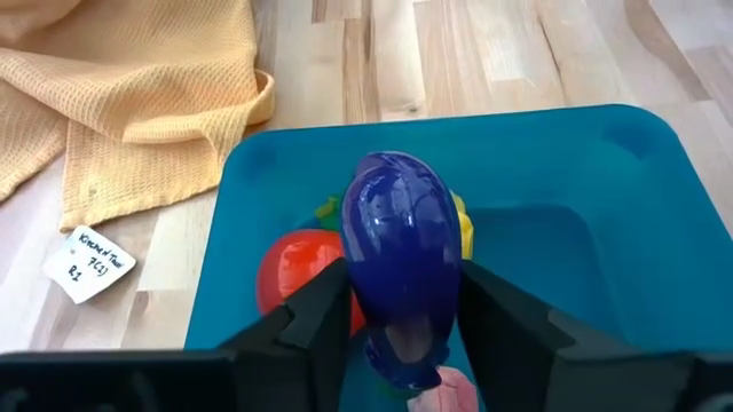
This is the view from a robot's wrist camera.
Advising a photographer using on-camera flash on two matching objects: which risks being overexposed, the red tomato near (306, 250) or the glossy purple toy eggplant?
=> the glossy purple toy eggplant
If depth keying removed only the more distant of the red tomato near (306, 250) and the glossy purple toy eggplant, would the glossy purple toy eggplant stay in the picture?
=> yes
